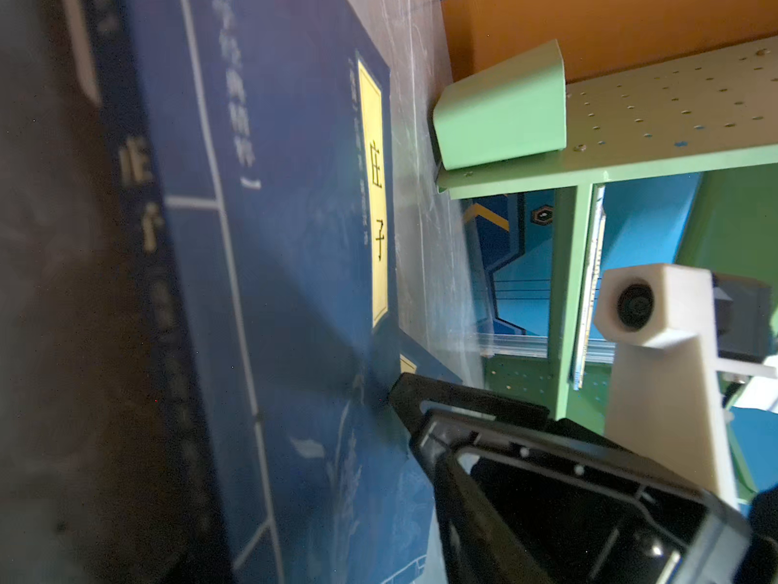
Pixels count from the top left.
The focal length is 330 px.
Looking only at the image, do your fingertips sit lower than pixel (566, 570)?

No.

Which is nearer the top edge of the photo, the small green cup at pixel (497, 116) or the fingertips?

The small green cup at pixel (497, 116) is closer to the top edge than the fingertips.

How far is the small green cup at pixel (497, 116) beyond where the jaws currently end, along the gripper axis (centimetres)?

23.0 cm ahead.

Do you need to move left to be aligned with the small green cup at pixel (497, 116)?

No.

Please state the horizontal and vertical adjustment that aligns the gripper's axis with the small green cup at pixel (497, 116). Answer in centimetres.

It's 11.8 cm to the right and 8.5 cm up.

